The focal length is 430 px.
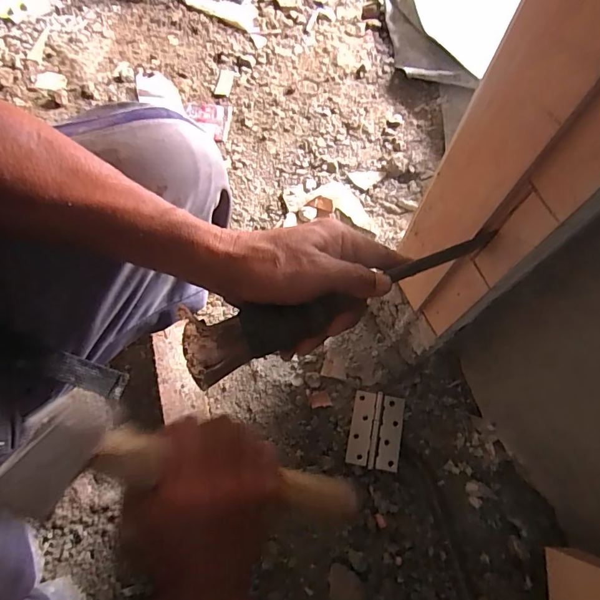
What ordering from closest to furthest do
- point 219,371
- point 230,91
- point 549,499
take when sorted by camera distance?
point 219,371 < point 549,499 < point 230,91

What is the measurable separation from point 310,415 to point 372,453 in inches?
3.88

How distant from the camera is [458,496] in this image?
576mm

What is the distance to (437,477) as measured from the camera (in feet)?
1.923

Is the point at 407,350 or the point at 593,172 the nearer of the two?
the point at 593,172

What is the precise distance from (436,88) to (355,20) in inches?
11.75

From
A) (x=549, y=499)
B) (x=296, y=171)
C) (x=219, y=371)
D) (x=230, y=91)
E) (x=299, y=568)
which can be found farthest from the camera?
(x=230, y=91)

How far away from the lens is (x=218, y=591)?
21.20 inches

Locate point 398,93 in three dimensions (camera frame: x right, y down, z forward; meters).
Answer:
(0.207, -0.434, 0.904)

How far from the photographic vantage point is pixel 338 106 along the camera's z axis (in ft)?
2.917

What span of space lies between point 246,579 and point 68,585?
0.205m

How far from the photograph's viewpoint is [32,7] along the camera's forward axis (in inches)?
37.80

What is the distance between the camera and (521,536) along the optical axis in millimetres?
550

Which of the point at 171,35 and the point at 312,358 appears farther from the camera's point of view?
the point at 171,35

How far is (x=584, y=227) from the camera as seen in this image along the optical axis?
0.299 m

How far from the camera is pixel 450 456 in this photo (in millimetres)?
592

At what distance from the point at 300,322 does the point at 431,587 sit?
44.2 centimetres

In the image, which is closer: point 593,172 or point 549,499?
point 593,172

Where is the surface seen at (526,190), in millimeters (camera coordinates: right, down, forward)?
(149, -72, 285)

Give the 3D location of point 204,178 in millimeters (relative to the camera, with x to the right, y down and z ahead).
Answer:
(-81, -103, 363)

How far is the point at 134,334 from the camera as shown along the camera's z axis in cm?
42.1

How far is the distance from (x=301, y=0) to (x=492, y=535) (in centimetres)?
117.5

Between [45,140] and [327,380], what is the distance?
1.501ft
